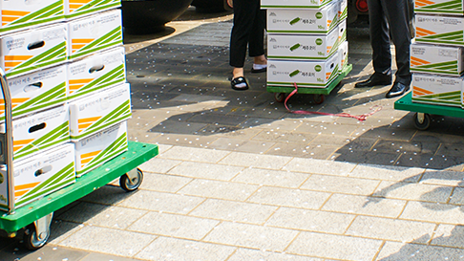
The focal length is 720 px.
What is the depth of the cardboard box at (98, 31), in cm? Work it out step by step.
Opposite edges: (67, 41), (122, 26)
True span ≈ 32.8 cm
Apparent span = √((122 − 67)² + (41 − 26)²) = 57 px
Depth = focal length × true span / apparent span = 720 × 32.8 / 57 = 414.3 cm
